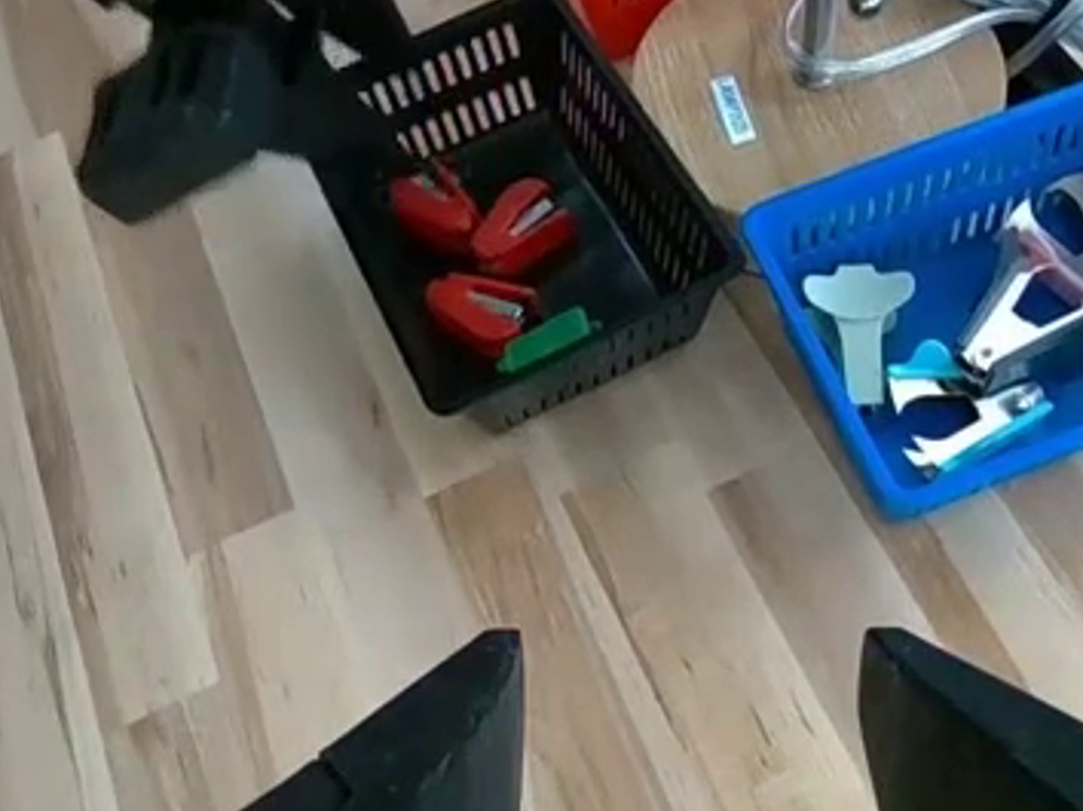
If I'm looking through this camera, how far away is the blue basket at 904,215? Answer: Approximately 34.5 cm
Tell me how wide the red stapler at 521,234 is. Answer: Approximately 3.8 cm
